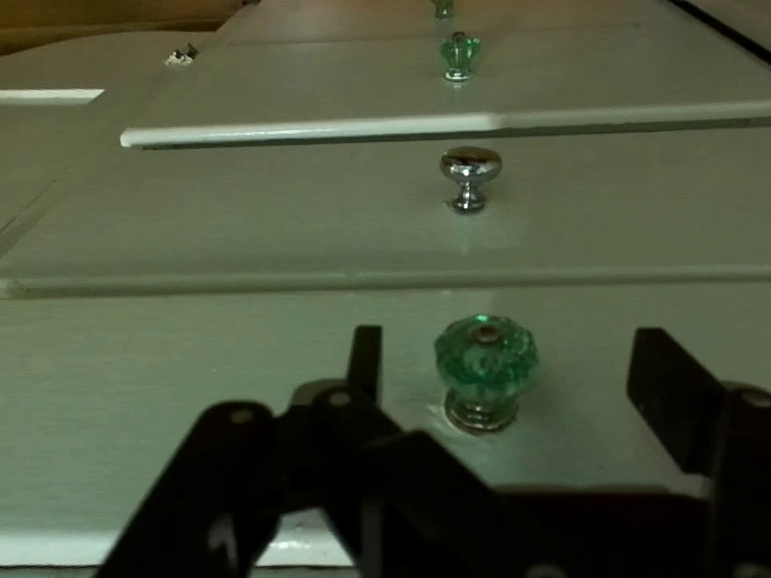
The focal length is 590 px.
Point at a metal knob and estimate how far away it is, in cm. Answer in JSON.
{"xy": [471, 163], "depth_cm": 28.5}
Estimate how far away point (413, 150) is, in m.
0.366
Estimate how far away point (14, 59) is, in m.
0.605
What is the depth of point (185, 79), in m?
0.491
